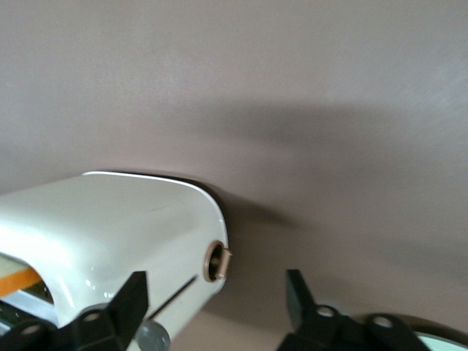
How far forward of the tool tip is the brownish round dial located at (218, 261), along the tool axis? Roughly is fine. Estimated 11 centimetres.
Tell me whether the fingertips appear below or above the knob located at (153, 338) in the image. In the image, the fingertips are above the knob located at (153, 338).
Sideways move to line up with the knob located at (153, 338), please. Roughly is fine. Something like 4 centimetres left.
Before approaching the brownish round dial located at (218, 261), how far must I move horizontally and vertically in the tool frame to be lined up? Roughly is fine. Move 1 centimetre left and 4 centimetres down.
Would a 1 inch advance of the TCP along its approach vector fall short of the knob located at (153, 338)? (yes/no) No.
